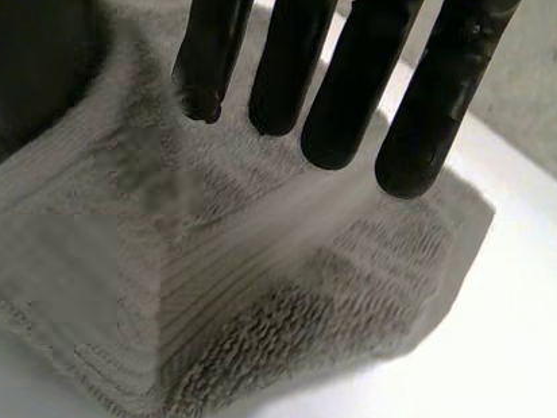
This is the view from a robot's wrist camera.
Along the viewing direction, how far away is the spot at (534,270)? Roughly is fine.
0.37 metres.

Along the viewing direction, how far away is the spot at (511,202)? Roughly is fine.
0.46 metres.

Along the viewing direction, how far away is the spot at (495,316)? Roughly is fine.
0.29 metres.

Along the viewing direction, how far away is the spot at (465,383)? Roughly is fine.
0.24 metres.

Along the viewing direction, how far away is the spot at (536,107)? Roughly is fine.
0.62 metres.

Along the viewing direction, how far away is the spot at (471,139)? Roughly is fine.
0.56 metres.

